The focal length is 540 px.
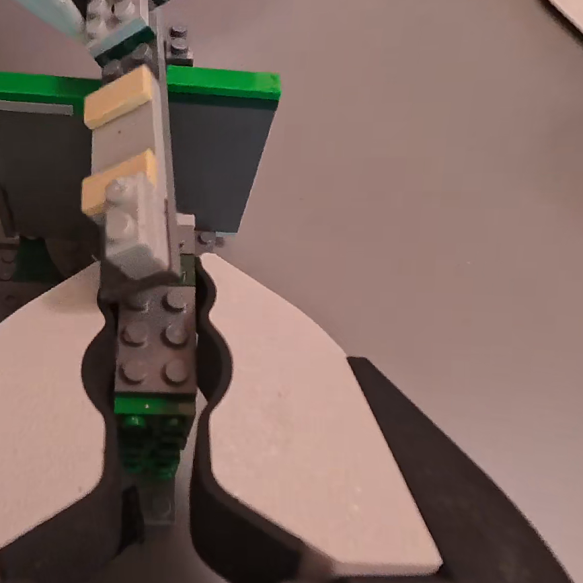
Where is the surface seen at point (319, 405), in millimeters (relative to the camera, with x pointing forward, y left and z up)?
(88, -3, -18)

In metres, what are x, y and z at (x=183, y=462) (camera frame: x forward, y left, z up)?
(0.166, 0.036, -0.054)

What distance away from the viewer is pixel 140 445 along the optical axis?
0.116 m

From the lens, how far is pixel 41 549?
0.196 feet

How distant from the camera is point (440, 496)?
0.077 metres

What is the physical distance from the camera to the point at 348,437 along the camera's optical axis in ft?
0.274

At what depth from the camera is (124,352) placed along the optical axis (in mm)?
102

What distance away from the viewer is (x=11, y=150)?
0.144 meters

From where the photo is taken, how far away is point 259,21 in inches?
11.47

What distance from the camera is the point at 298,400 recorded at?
89 millimetres

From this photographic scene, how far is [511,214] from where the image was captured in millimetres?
257
